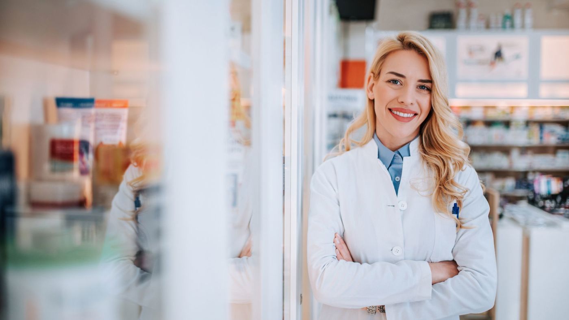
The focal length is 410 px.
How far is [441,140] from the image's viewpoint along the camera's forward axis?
1.32 metres

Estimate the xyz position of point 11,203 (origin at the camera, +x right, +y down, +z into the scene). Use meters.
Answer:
(-0.15, 0.02, 0.22)

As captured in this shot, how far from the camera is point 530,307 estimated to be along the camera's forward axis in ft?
7.43

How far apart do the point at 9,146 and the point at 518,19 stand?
18.8ft

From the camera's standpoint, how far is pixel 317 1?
2059mm

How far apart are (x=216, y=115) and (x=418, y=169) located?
974 mm

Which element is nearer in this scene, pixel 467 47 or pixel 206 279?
pixel 206 279

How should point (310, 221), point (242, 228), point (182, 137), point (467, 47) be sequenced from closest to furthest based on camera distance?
point (182, 137) → point (242, 228) → point (310, 221) → point (467, 47)

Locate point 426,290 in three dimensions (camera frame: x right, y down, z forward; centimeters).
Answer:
(40, 37, 117)

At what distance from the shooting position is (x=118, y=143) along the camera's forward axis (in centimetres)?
34

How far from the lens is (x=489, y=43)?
4742mm

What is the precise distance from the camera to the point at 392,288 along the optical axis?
3.81ft

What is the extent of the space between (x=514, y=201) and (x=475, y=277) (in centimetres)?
470

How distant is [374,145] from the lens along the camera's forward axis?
1.37m

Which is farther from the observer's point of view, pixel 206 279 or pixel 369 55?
pixel 369 55

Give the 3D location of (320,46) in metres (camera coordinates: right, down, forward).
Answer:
(0.20, -0.64, 2.33)

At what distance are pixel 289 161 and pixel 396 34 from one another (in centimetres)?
53

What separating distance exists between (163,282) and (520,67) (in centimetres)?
519

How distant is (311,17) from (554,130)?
177 inches

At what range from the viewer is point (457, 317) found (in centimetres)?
132

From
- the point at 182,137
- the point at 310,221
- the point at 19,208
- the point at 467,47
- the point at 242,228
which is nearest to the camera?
the point at 19,208

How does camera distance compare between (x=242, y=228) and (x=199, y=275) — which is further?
(x=242, y=228)

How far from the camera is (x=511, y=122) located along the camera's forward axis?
16.7 feet
